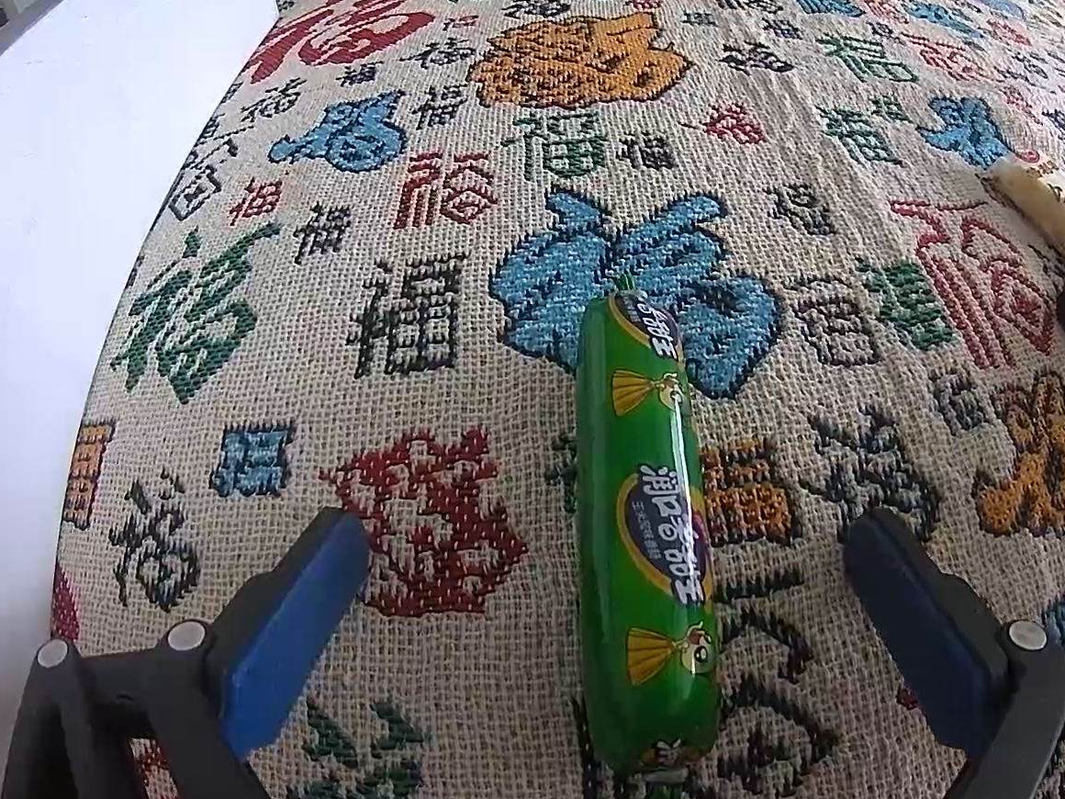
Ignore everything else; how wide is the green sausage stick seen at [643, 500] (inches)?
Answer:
I'd estimate 0.9in.
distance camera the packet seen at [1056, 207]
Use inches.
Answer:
It's 6.1in away.
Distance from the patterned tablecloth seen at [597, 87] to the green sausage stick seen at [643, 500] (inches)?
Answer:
I'd say 6.7in.
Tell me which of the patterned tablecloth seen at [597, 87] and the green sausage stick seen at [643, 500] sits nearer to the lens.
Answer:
Looks like the green sausage stick.
